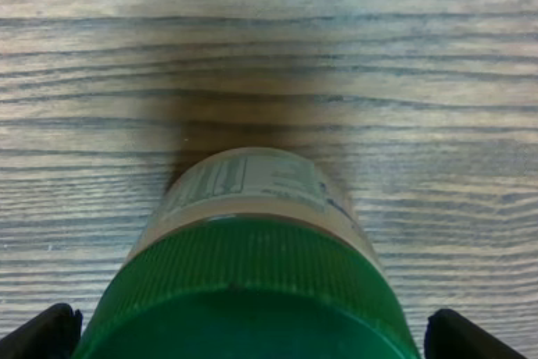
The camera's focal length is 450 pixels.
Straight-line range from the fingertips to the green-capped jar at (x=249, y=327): 3.0 cm.
